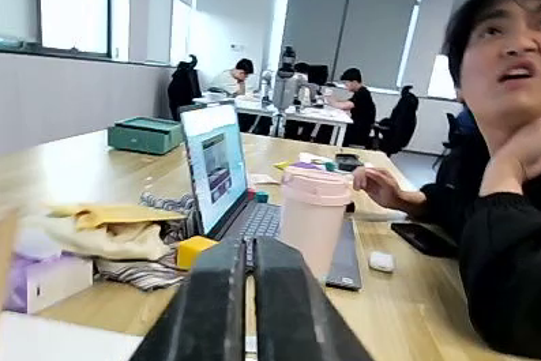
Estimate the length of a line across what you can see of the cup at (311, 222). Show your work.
True size: about 7.9 cm
Opposite edges: (281, 213), (339, 231)
Size in the image = sqrt((339 - 281)^2 + (231 - 213)^2) = 61 px
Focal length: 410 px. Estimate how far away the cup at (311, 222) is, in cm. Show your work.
Distance from the camera = focal length * true size / size in the image = 410 * 7.9 / 61 = 53.1 cm
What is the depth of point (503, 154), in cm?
63.6
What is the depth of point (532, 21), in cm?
62.9
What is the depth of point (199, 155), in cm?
70.6
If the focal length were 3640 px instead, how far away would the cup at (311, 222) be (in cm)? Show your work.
Distance from the camera = focal length * true size / size in the image = 3640 * 7.9 / 61 = 471.4 cm
